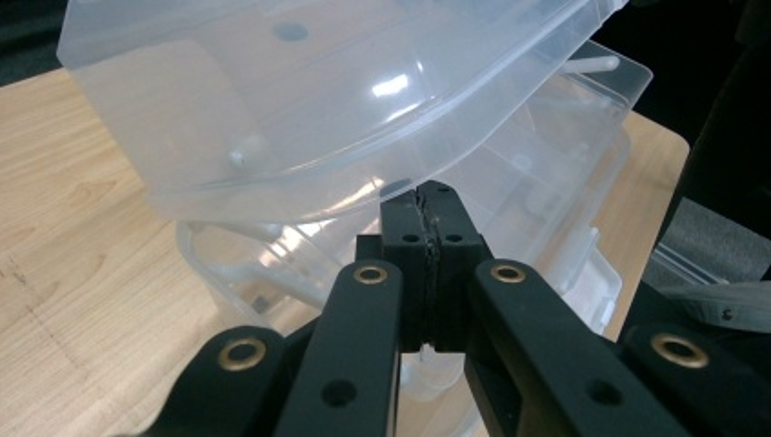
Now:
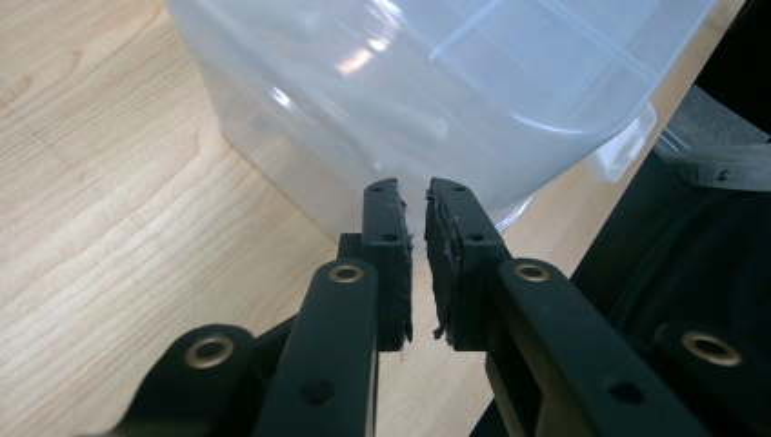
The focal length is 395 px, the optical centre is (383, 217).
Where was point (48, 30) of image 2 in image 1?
[81, 238]
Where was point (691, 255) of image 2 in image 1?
hidden
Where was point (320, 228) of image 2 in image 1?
hidden
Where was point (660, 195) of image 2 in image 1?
hidden
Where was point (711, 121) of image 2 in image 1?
[707, 234]
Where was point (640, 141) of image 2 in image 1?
[610, 304]
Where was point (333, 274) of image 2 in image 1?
on the gripper
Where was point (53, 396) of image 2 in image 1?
out of view
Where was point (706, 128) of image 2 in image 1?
[704, 241]
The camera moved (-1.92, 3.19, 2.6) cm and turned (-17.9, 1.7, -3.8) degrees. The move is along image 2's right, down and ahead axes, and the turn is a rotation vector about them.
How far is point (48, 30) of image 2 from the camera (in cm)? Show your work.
Same point in image 1: (81, 238)
Lens distortion: small
Corrected for the turn = (81, 238) rotated by (17.9, -1.7, 3.8) degrees = (52, 89)
Parallax in y = 89 - 30 = 59 px
Pixels from centre = 89 - 217 = -128 px
Depth = (focal length × move down - pixels from centre × move ahead) / parallax = (395 × 3.19 - (-128) × 2.6) / 59 = (1260.05 - (-332.8)) / 59 = 1592.85 / 59 = 27.0 cm
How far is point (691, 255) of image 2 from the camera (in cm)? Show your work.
Same point in image 1: hidden, so can't triangulate
Estimated depth ≈ 30.6 cm
